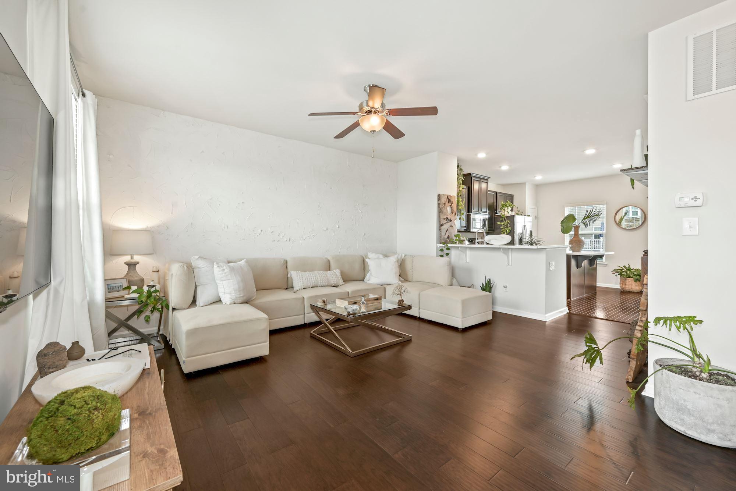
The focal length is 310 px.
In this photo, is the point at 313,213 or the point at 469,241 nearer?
the point at 313,213

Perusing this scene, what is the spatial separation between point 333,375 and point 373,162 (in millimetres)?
4246

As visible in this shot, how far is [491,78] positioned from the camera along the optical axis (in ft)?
9.79

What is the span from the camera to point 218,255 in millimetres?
4180

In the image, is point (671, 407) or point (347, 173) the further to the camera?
point (347, 173)

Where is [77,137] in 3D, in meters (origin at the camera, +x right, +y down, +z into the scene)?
(-2.60, -0.97, 2.77)

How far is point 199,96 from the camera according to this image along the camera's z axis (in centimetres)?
337

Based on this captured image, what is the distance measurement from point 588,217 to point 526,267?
3.34m

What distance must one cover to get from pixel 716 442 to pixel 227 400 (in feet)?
9.81

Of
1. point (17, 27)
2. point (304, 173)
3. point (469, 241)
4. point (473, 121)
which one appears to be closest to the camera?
point (17, 27)

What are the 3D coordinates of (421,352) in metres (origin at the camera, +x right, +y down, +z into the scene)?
(0.54, 1.08, 3.12)

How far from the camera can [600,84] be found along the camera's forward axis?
3.09 meters

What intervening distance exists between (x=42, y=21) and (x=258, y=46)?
127 centimetres

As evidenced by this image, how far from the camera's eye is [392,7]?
208cm

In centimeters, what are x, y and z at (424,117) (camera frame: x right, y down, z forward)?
(70, -161, 389)

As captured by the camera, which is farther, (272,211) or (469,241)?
(469,241)

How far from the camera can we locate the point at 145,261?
12.0 ft

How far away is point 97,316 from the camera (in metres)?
2.74

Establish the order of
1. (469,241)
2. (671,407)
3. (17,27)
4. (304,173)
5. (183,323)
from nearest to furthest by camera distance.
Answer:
1. (17,27)
2. (671,407)
3. (183,323)
4. (304,173)
5. (469,241)

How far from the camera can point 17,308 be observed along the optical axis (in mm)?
1443

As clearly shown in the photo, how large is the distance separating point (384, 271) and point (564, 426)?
327cm

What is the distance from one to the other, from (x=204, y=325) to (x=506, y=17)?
10.9 ft

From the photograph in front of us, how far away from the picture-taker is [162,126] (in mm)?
3754
